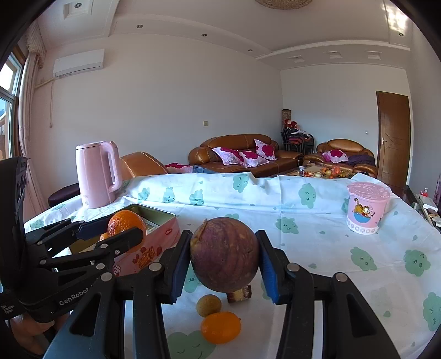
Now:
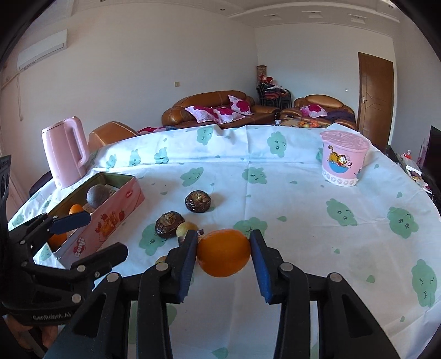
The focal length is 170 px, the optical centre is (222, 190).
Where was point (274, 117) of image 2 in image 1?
[298, 163]
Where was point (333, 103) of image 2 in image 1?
[354, 147]
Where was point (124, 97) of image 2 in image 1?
[155, 129]
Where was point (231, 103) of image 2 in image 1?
[257, 148]
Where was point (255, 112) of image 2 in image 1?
[279, 157]
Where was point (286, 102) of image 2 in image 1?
[309, 148]
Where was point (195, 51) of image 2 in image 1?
[224, 91]
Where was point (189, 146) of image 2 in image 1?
[225, 192]
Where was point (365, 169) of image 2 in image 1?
[386, 216]
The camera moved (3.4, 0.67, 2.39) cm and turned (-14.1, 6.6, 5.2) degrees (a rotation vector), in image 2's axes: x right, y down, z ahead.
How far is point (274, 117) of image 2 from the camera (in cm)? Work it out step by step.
Same point in image 1: (298, 163)
Lens distortion: too large to triangulate
Estimated depth ≈ 297.4 cm
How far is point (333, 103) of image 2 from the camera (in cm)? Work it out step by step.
Same point in image 1: (354, 147)
Lens distortion: too large to triangulate
Estimated depth ≈ 255.6 cm
